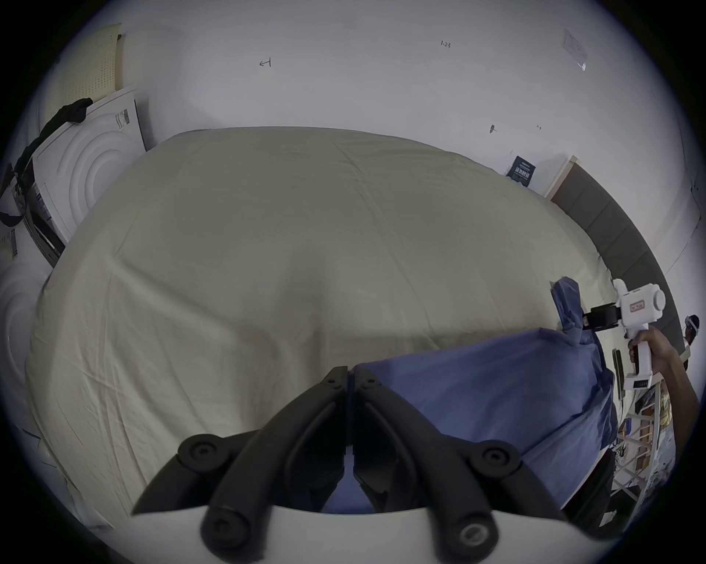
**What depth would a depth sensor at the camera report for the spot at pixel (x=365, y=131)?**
70.6 centimeters

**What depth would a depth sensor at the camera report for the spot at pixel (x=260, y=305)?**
20.1 centimeters

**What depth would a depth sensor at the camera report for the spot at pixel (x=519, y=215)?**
47.2 centimeters

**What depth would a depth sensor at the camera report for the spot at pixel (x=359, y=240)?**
27.7 centimeters

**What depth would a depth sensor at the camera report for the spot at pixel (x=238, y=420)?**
13.5 centimeters

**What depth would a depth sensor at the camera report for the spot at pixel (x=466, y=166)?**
61.9 centimeters

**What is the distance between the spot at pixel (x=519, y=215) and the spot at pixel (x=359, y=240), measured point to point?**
54.2 centimeters

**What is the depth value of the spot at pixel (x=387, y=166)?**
44.9 centimeters

